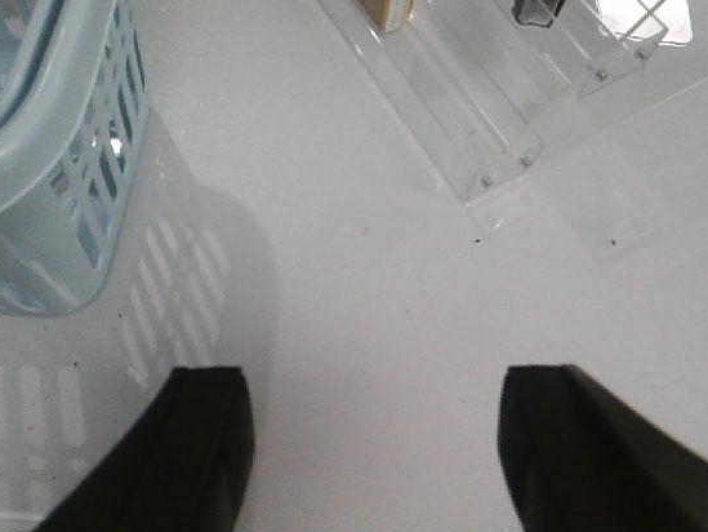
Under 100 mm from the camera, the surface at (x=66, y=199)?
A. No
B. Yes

A

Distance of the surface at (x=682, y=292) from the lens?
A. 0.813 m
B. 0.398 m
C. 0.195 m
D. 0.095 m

B

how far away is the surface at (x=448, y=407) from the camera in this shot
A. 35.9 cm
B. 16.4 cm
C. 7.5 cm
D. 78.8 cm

A

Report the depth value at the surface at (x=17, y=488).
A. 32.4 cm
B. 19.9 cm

A

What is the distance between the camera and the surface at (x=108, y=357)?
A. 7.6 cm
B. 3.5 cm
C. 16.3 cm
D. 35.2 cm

D

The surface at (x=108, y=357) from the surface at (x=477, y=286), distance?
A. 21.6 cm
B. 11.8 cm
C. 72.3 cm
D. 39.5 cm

A

